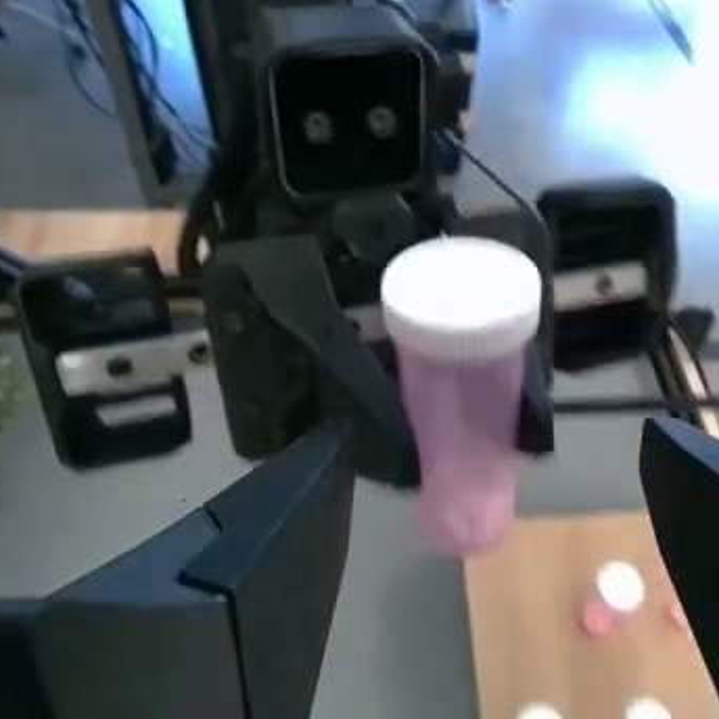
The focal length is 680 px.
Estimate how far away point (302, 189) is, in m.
0.196
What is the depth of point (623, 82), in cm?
282.0
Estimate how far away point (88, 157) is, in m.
2.084
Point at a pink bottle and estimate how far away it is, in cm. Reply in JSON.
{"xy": [460, 289], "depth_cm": 12.1}
